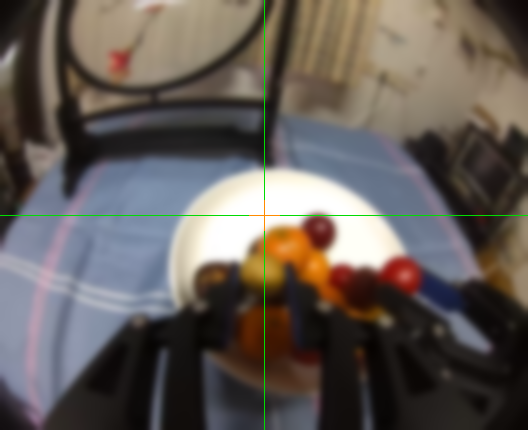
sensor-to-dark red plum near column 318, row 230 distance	197 millimeters
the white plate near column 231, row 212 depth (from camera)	229 millimeters
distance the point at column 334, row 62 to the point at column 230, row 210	823 millimeters
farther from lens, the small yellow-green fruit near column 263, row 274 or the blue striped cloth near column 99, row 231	The blue striped cloth
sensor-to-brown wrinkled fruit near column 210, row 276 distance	153 millimeters
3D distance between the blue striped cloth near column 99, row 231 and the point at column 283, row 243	218 millimeters
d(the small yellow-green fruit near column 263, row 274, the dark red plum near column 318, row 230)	108 millimeters
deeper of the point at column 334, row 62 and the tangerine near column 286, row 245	The point at column 334, row 62
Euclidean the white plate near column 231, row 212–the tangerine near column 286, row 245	95 millimeters
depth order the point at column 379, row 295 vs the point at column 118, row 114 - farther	The point at column 118, row 114
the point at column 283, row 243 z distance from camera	155 millimeters
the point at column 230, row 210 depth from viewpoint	229 millimeters
